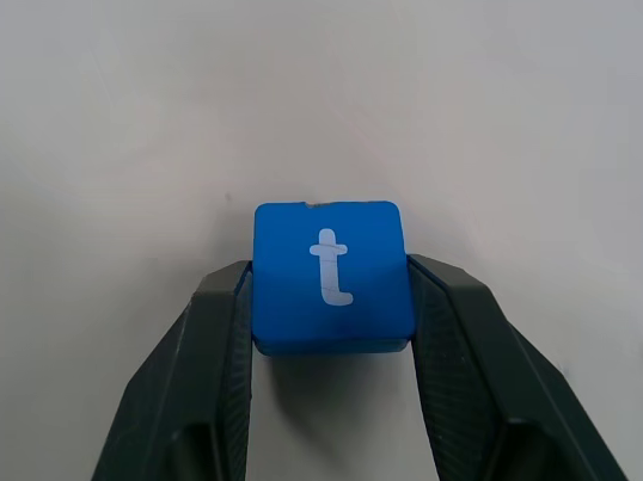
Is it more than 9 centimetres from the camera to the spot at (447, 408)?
no
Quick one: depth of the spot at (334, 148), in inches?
5.4 inches
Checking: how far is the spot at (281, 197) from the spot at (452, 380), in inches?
2.9 inches
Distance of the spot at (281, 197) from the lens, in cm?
12.8 centimetres
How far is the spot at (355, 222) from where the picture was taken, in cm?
10.1 centimetres
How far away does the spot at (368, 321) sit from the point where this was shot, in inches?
3.5 inches
